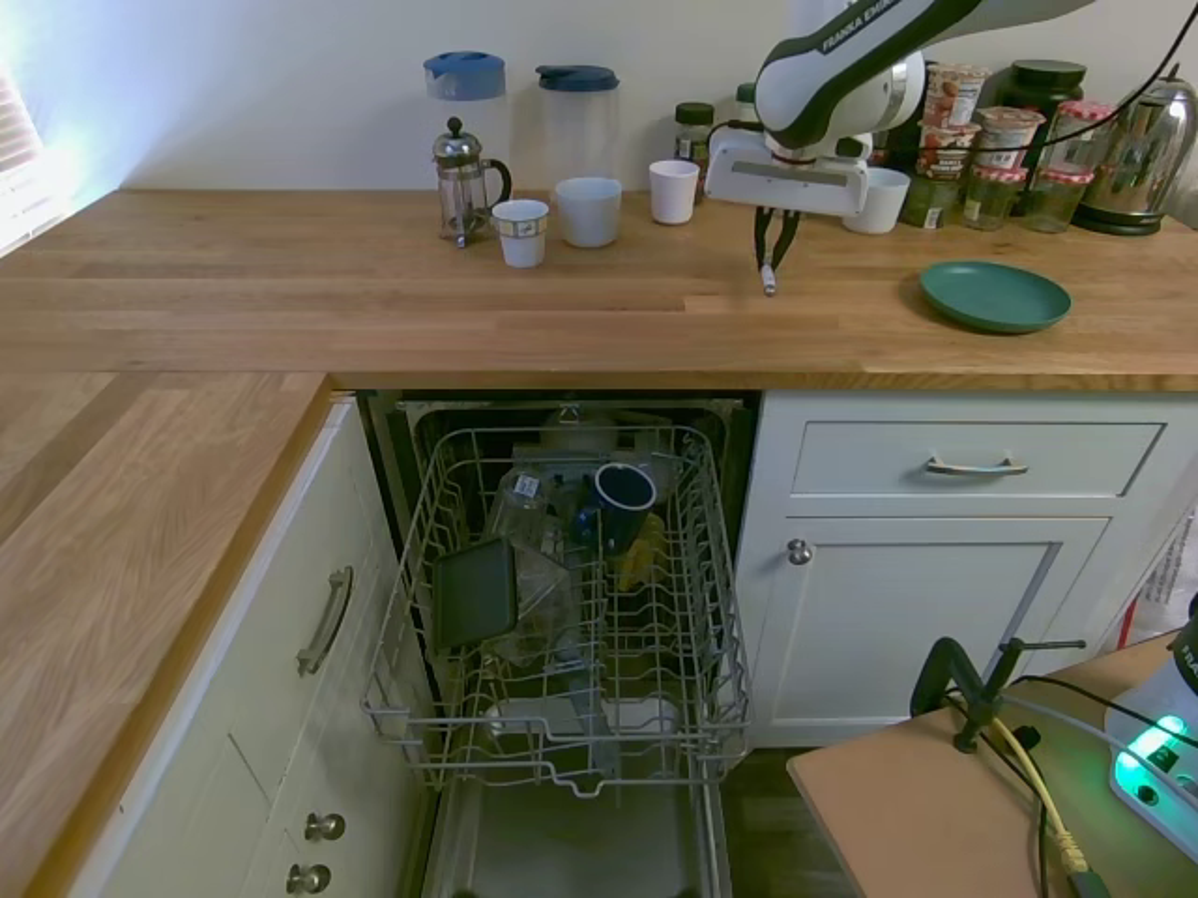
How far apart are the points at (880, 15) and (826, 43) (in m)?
0.056
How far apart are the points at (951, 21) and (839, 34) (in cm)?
9.8
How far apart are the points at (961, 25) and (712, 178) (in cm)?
36.8
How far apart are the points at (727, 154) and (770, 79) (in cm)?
18.2
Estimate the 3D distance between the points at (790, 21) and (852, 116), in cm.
14.8
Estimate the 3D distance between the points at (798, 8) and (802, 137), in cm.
16.2
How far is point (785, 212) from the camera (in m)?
0.942
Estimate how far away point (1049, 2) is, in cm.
55.5
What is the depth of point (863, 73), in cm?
64.4
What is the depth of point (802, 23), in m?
0.771
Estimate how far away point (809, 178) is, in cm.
90.2
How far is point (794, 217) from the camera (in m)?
0.945
